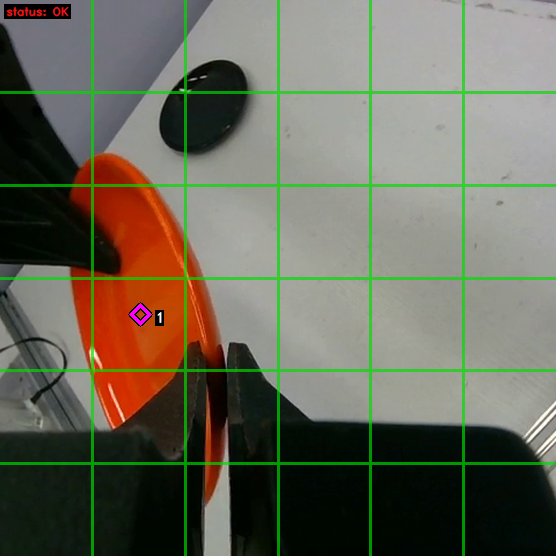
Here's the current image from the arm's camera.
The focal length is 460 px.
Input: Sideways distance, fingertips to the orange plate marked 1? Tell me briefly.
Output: About 4cm to the left.
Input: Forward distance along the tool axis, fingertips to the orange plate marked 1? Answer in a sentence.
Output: I'd say 5cm.
